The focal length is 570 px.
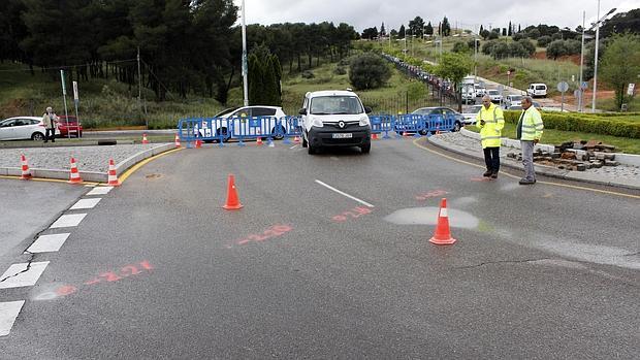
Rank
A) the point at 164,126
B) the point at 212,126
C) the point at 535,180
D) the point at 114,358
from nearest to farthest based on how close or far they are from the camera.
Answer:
the point at 114,358 → the point at 535,180 → the point at 212,126 → the point at 164,126

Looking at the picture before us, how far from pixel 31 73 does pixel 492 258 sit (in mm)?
67192

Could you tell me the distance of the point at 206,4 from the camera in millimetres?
56219

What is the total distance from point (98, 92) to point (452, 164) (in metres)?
49.5

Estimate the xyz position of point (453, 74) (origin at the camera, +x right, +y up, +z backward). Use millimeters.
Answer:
(12153, 9573, -51500)

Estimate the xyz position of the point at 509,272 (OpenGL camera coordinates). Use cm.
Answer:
(200, -98, -598)

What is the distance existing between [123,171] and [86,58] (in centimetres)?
4698

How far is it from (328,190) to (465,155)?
684 centimetres

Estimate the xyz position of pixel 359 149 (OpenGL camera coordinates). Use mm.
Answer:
(1330, 1036, -18953)

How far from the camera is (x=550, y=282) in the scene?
5.68 meters

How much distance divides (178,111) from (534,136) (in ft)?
137

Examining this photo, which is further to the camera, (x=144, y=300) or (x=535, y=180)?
(x=535, y=180)

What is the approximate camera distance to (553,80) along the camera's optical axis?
73.8m

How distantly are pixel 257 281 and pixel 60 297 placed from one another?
6.28 ft

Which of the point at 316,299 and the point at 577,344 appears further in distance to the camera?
the point at 316,299

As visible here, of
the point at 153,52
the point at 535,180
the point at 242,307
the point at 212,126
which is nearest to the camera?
the point at 242,307

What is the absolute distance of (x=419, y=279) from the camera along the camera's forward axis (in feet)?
19.1

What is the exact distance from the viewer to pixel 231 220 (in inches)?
344

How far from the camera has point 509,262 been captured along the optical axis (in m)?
6.34

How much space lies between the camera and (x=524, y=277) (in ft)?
19.1

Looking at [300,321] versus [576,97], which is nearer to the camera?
[300,321]

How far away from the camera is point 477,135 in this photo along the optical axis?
818 inches

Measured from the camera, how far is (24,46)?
53.3 meters
